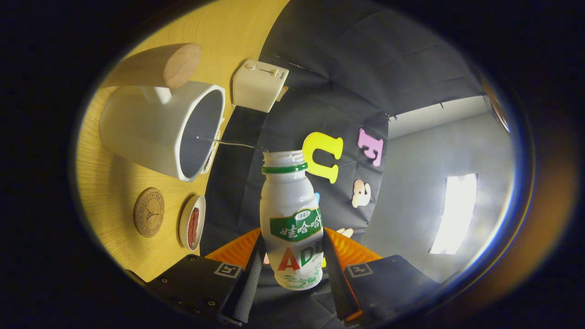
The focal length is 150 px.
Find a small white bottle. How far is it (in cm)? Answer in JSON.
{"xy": [291, 223], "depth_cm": 10.2}
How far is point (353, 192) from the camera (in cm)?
111.3
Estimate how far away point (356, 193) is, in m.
1.123
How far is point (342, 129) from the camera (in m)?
1.062
